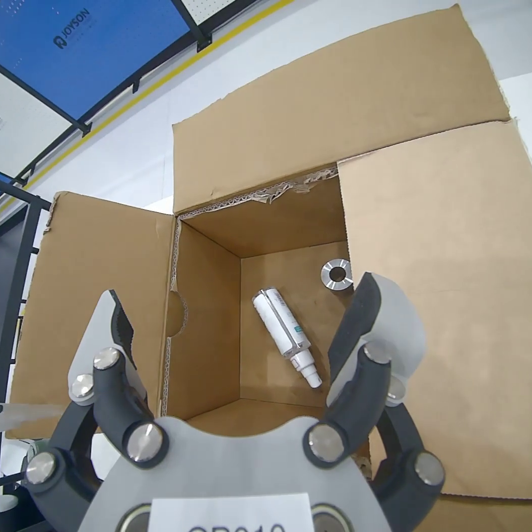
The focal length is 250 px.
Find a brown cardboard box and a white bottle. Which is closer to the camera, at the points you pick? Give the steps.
Brown cardboard box: at (437, 251), depth ≈ 16.2 cm
White bottle: at (284, 333), depth ≈ 31.3 cm
Depths: 16.2 < 31.3
Closer: brown cardboard box
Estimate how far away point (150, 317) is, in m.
0.269
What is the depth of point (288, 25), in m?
1.462
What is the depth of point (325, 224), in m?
0.313
